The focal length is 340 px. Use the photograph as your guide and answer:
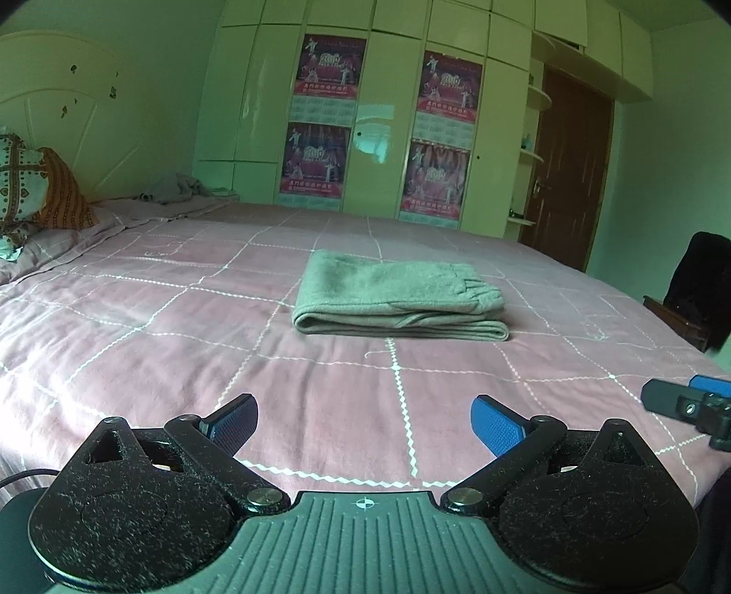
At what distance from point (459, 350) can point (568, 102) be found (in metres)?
3.266

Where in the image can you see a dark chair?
[695,293]

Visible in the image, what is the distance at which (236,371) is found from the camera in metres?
0.314

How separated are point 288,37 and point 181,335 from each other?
2372mm

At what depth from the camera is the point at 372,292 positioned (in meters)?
0.487

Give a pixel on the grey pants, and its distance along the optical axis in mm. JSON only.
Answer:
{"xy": [402, 297], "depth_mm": 472}

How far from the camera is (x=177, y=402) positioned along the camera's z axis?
0.250 meters

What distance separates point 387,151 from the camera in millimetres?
2085

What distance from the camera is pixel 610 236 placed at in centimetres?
261.8

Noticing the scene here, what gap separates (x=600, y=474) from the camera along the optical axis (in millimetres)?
57

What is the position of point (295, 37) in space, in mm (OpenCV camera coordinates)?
(-466, -1887, 1717)

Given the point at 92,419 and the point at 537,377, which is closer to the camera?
the point at 92,419

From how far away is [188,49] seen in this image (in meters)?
1.416

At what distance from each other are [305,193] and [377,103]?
2.596ft

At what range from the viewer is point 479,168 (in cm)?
211.7

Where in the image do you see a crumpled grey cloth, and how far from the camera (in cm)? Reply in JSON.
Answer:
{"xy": [174, 190], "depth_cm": 138.7}

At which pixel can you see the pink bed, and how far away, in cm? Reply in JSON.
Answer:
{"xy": [183, 347], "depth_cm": 33.3}

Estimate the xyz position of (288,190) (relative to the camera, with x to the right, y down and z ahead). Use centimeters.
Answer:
(-51.9, -84.2, 219.3)

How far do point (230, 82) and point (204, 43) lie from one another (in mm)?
379

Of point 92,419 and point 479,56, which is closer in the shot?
point 92,419
